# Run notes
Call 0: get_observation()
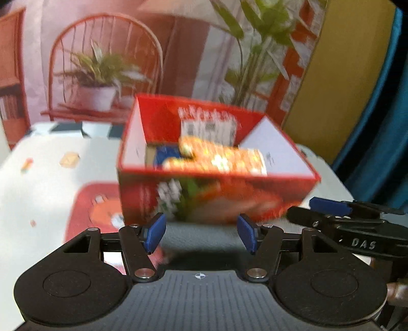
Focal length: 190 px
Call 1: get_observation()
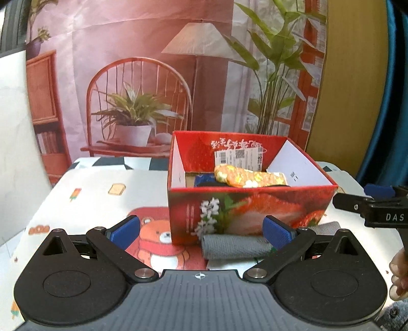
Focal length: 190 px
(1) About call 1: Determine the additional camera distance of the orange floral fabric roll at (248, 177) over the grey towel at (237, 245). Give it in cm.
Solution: 15.1 cm
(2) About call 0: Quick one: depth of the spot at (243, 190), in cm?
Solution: 23.2 cm
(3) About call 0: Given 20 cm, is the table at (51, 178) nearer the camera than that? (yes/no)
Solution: no
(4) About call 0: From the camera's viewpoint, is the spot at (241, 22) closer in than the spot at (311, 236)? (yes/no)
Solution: no
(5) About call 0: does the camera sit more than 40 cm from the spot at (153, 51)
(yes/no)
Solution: yes
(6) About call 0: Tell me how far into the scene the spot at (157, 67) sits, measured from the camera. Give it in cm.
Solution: 53.0 cm
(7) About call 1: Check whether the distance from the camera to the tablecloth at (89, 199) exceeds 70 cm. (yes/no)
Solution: no
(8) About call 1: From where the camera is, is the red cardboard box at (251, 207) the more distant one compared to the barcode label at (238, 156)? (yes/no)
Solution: no
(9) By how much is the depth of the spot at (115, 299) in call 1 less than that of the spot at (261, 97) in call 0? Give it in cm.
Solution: 60.5 cm
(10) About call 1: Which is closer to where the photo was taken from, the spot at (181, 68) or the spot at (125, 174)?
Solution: the spot at (125, 174)
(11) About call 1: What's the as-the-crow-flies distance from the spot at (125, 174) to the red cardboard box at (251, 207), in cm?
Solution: 36.6 cm
